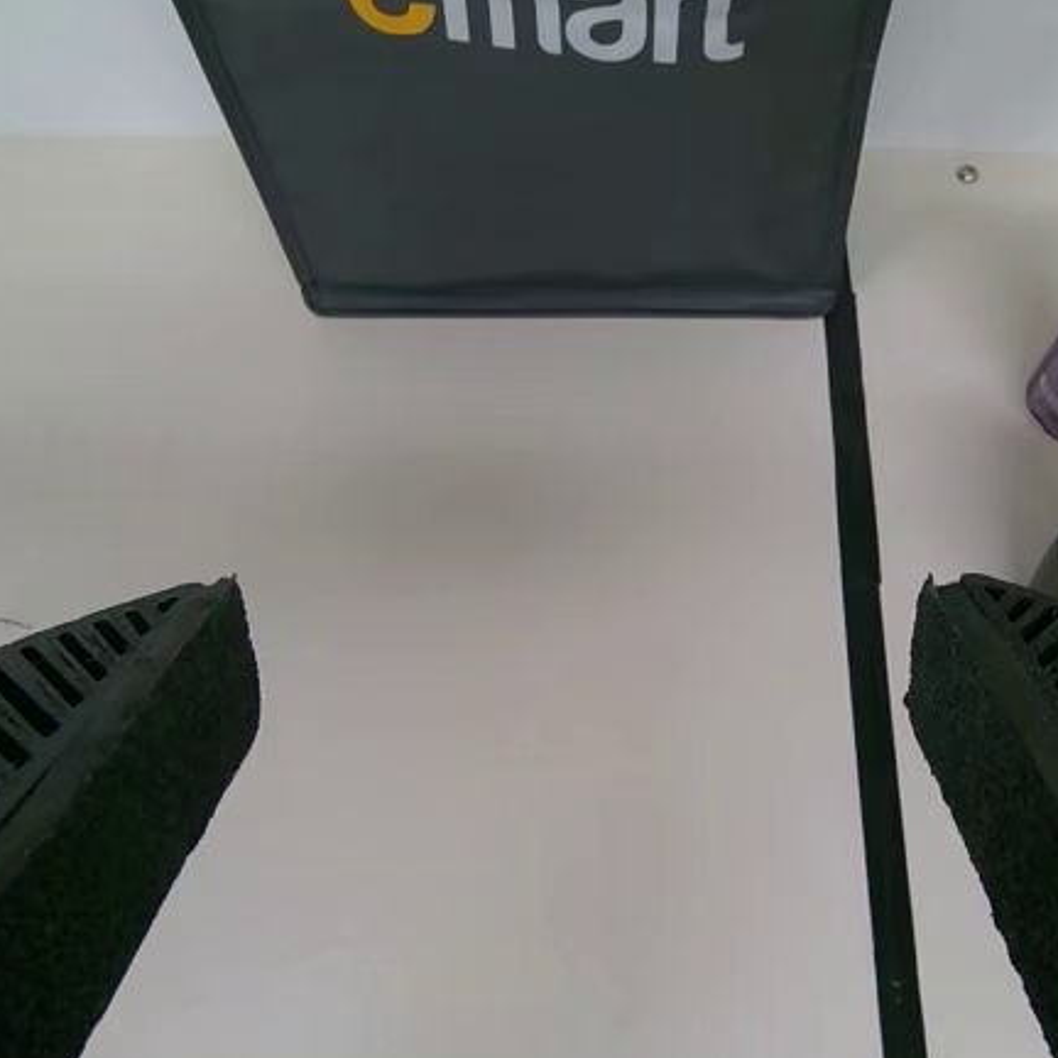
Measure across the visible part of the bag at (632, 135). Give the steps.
True size ≈ 27.8 cm
Opposite edges: (236, 135), (860, 135)
Apparent size = 860 - 236 = 624 px
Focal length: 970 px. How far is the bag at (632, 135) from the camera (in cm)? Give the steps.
Depth = focal length · true size / apparent size = 970 · 27.8 / 624 = 43.2 cm
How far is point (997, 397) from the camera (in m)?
0.518
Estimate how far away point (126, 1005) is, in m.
0.384
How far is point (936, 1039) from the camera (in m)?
0.386
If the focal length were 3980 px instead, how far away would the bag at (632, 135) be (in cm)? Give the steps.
Depth = focal length · true size / apparent size = 3980 · 27.8 / 624 = 177.3 cm
